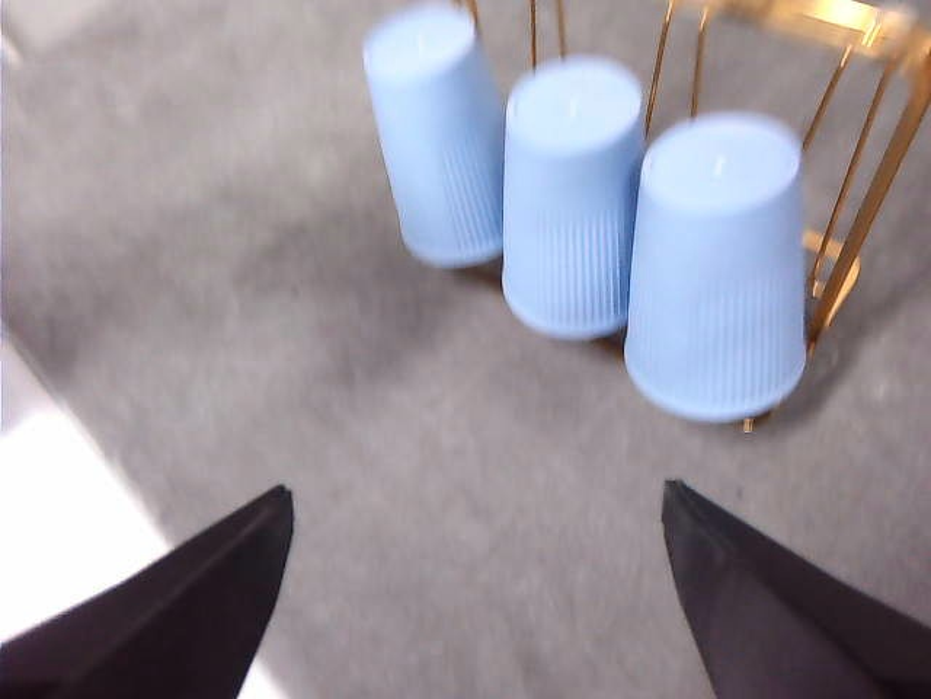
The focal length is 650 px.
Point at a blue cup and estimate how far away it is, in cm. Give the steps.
Pixel: (716, 331)
Edge pixels: (715, 114), (715, 421)
Size in the image = 421 - 114 = 307 px
Actual size ~ 12.8 cm
Depth = focal length * actual size / size in the image = 650 * 12.8 / 307 = 27.1 cm
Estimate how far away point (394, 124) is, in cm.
32.1
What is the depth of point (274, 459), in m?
0.39
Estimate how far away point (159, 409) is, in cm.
41.9
